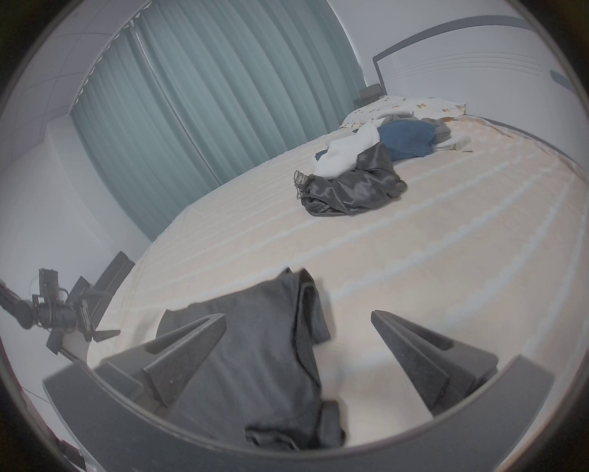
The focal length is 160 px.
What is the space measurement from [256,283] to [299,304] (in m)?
0.106

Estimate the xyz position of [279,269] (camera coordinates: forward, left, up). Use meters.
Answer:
(0.242, 0.023, -0.050)

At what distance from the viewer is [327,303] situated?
16.9cm

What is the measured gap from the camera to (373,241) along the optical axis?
0.203 metres

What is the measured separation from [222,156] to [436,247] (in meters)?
1.708

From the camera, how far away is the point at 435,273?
0.133 metres

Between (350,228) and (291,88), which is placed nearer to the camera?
(350,228)

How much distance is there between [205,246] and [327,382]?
0.445 meters

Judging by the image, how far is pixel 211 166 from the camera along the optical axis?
1.433 metres

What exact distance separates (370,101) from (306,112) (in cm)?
55.9

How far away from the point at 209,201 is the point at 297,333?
3.410 ft

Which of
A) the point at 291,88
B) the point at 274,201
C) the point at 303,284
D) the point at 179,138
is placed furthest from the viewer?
the point at 179,138

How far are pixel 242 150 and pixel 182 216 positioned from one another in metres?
0.810

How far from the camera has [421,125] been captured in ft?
0.869

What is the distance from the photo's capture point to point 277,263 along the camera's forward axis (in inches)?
9.96

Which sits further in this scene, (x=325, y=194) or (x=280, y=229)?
(x=280, y=229)

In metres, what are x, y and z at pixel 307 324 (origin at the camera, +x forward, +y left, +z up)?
(0.144, -0.013, -0.087)

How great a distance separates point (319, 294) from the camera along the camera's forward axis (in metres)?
0.182

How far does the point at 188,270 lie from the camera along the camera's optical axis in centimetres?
37.1

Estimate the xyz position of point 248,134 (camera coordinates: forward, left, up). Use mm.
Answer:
(1280, 415, 935)

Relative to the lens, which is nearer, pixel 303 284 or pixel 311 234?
pixel 303 284

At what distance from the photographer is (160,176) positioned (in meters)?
1.416

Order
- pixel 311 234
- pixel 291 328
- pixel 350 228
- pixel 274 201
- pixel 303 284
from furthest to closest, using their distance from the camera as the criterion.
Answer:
pixel 274 201 → pixel 311 234 → pixel 350 228 → pixel 303 284 → pixel 291 328
